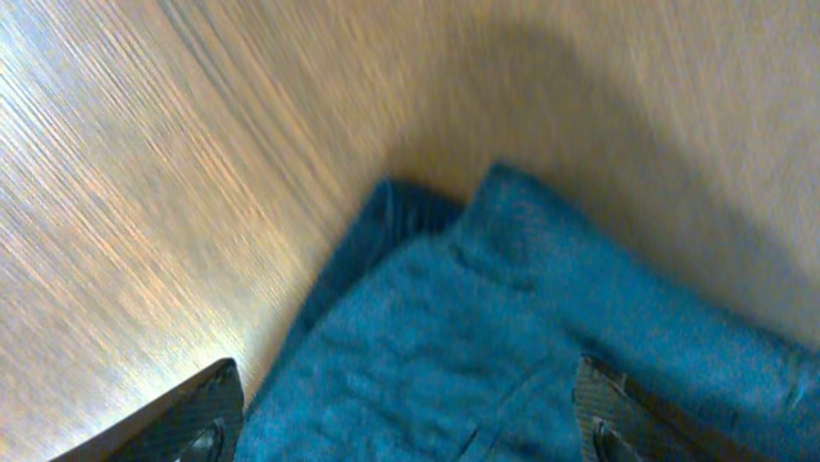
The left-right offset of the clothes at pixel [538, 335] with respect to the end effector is 6.9 cm right.
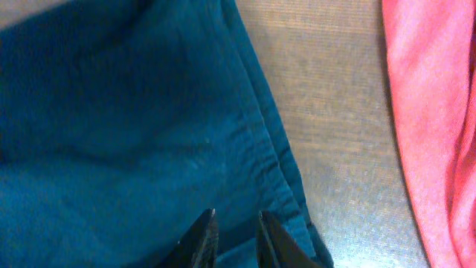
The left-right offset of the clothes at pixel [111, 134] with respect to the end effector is 11.3 cm left.
